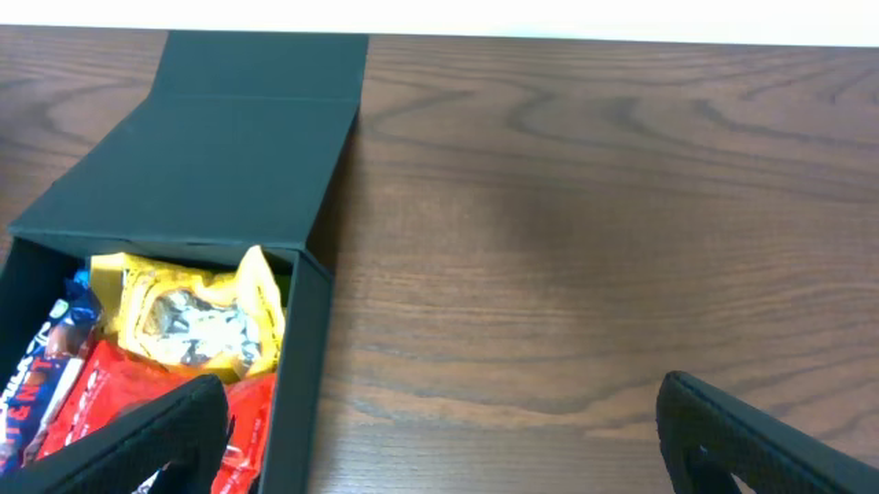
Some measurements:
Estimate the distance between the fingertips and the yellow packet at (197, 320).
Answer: 256 millimeters away.
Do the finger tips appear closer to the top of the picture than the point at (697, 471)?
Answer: Yes.
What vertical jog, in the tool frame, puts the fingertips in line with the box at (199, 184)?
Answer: It's 22 millimeters down.
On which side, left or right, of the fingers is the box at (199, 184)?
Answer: Hmm, left.
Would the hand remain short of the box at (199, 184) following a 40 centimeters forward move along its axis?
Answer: No.
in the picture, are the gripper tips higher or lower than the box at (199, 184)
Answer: In the picture, the gripper tips appear lower than the box at (199, 184).
